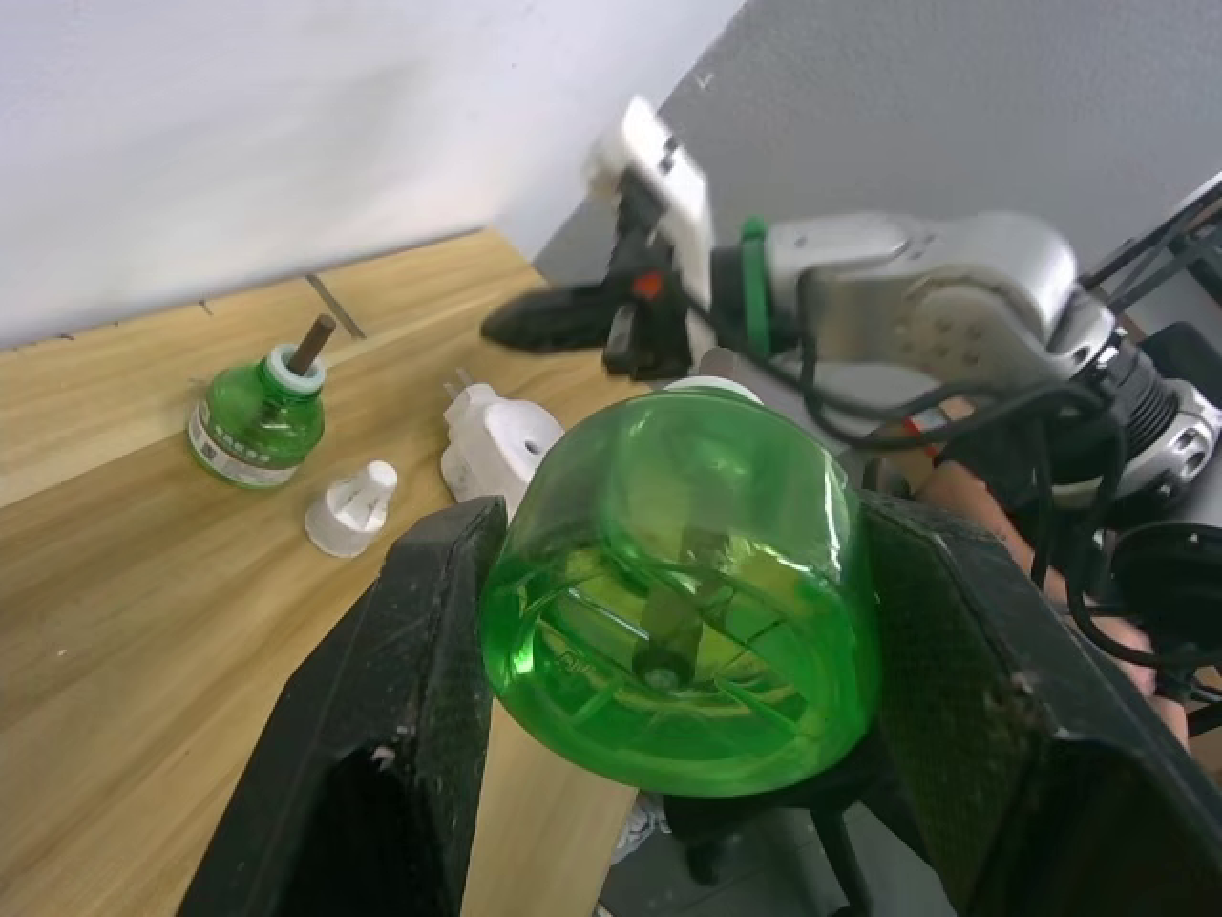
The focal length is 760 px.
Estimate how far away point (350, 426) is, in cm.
35.2
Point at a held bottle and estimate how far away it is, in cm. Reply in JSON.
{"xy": [674, 583], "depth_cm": 7.8}
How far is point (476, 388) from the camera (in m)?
0.393
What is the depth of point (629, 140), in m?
0.292
